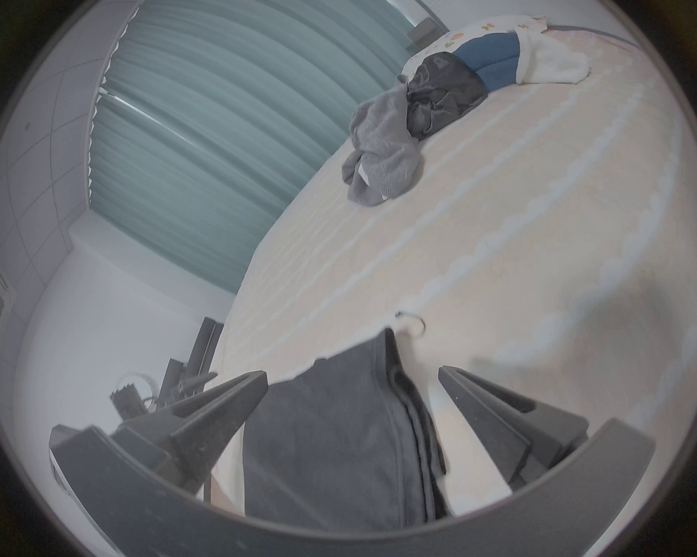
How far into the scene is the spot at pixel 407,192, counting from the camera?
That's 0.241m.
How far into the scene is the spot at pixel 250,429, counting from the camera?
That's 0.243m.
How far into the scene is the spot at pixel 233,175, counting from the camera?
That's 1.287m.
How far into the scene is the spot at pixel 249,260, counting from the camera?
That's 1.988m.
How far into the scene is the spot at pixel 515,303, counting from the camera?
That's 0.096m.
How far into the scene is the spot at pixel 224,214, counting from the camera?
That's 1.537m.
